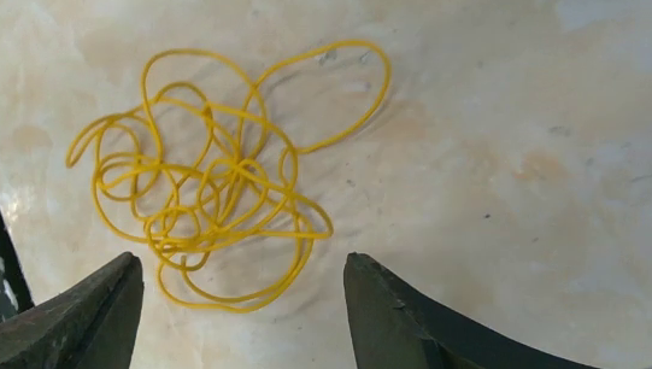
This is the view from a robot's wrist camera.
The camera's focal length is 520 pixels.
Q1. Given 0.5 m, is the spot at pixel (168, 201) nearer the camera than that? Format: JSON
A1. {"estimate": true}

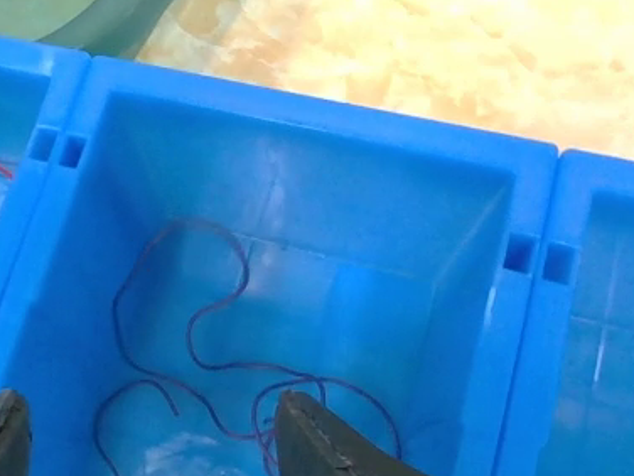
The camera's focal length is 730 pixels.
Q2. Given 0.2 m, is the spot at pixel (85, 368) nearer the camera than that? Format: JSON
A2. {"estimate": false}

